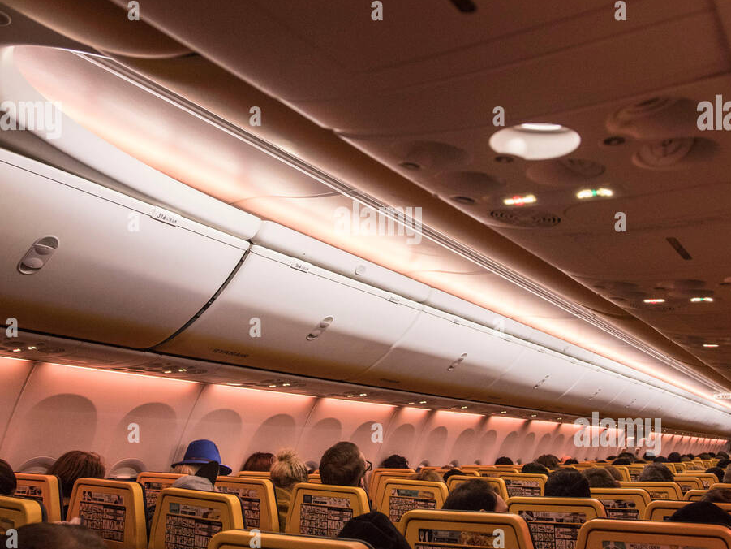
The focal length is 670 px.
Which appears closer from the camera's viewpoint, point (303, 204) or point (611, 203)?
point (611, 203)

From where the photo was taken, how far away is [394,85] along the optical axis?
286cm

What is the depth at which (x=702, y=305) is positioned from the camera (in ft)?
25.2

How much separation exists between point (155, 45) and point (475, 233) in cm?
421

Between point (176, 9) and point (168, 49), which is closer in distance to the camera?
point (176, 9)

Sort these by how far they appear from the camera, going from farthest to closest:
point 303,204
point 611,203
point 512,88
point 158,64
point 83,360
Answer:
point 83,360 → point 303,204 → point 611,203 → point 158,64 → point 512,88

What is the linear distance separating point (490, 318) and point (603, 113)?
767 centimetres

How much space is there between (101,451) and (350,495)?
20.2ft

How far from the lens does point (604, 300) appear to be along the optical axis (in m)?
9.20

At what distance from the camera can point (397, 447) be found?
14924mm

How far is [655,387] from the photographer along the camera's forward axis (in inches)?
786

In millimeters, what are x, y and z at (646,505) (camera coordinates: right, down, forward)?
(1898, 1558, 4521)

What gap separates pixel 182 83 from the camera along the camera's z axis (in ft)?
11.7

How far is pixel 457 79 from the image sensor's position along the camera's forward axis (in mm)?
2772

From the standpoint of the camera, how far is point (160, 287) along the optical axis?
5902 mm

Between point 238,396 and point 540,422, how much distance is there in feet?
42.6

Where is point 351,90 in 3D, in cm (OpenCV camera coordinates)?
(-6, -81, 292)

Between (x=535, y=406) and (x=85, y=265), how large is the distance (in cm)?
1284

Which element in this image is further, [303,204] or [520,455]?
[520,455]

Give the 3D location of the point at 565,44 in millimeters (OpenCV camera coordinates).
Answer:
(753, -864, 2482)

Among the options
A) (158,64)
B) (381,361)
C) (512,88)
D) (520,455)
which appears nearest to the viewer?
(512,88)

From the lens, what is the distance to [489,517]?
8.95 feet

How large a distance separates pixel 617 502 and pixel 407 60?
359cm
